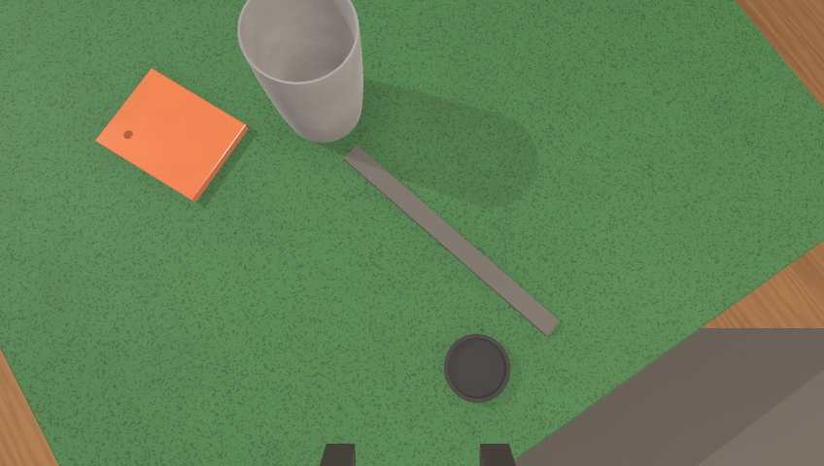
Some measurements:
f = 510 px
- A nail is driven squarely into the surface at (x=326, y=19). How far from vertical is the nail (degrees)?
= 89
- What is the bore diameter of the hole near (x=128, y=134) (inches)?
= 0.3
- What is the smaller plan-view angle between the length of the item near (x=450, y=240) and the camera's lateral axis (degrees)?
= 42
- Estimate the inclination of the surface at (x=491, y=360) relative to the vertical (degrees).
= 90
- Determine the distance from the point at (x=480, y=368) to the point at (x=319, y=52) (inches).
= 11.2
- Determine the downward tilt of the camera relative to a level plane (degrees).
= 79
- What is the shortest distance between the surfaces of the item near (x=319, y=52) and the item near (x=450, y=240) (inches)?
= 0.5
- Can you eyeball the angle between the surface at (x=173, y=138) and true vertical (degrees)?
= 90
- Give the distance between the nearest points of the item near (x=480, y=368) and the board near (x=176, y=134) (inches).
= 9.3
